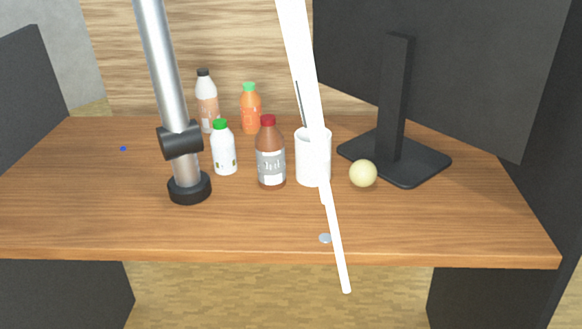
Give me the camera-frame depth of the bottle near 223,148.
88.2cm.
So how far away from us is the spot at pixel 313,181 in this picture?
86.5cm.
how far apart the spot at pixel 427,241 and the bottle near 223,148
44.1cm.
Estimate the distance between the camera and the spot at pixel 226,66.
137.3cm.
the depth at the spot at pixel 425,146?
97.2cm.
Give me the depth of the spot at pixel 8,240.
76.4cm.
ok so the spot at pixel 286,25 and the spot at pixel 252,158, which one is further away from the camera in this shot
The spot at pixel 252,158.
